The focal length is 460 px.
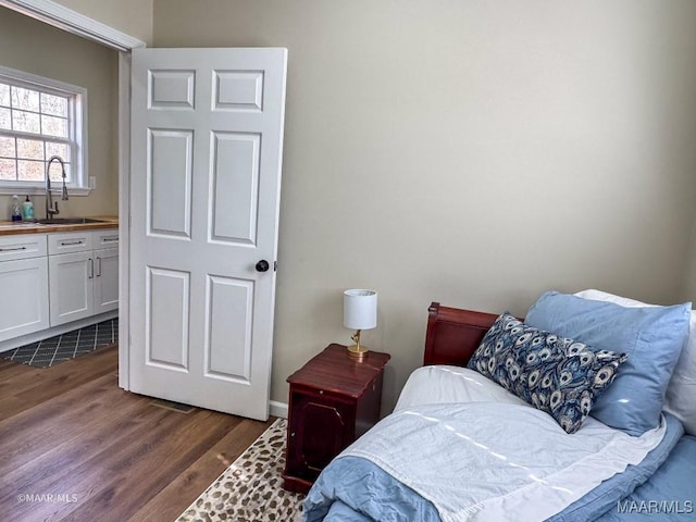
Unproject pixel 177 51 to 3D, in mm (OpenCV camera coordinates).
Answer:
(-917, -1128, 2492)

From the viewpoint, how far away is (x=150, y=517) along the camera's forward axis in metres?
1.87

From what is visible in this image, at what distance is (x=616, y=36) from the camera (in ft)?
6.61

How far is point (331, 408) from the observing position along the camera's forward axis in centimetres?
202

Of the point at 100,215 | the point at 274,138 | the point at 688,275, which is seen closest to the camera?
the point at 688,275

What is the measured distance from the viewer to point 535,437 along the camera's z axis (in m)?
1.38

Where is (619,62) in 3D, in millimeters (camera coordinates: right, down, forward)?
(1188, -869, 2023)

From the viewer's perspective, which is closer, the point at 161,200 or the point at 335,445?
the point at 335,445

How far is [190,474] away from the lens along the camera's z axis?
7.05ft

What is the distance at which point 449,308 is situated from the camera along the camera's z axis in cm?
231

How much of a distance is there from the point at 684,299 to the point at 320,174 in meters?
1.82

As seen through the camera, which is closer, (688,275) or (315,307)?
(688,275)

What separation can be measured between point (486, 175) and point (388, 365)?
3.69ft

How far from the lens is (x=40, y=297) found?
3.56 m

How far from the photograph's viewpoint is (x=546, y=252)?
221cm

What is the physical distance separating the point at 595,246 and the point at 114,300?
156 inches

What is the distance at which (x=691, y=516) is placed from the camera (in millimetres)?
1122

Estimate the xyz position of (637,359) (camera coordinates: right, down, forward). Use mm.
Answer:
(985, 334, 1571)

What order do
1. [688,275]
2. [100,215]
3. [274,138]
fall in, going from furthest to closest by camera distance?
[100,215] > [274,138] > [688,275]

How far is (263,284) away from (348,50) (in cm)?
131

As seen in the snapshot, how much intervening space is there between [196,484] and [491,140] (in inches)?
82.7

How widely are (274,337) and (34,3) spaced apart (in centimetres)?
195

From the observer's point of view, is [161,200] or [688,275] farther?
[161,200]
